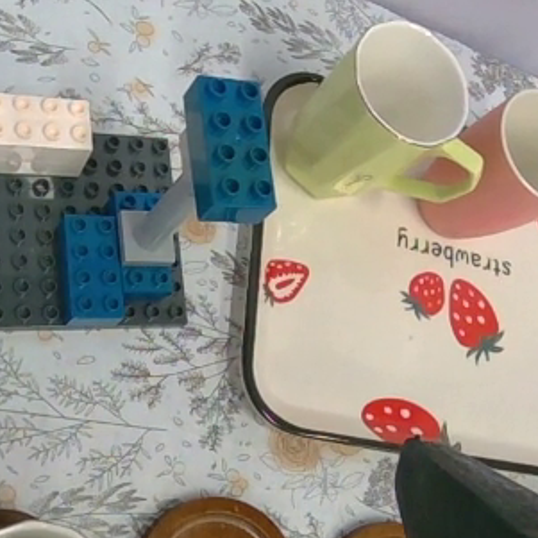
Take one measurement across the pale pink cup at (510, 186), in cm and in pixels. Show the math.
Real size ≈ 7.5 cm
Endpoints: (478, 123), (528, 222)
Size in pixels = √((528 - 478)² + (222 - 123)²) = 111 px
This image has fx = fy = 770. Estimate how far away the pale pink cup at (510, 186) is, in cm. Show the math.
Distance from the camera = focal length × real size / size in pixels = 770 × 7.5 / 111 = 52.0 cm
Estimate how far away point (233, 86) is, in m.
0.355
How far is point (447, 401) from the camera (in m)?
0.564
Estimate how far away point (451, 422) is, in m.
0.562
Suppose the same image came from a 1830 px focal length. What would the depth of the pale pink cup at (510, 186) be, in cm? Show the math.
Distance from the camera = focal length × real size / size in pixels = 1830 × 7.5 / 111 = 123.6 cm
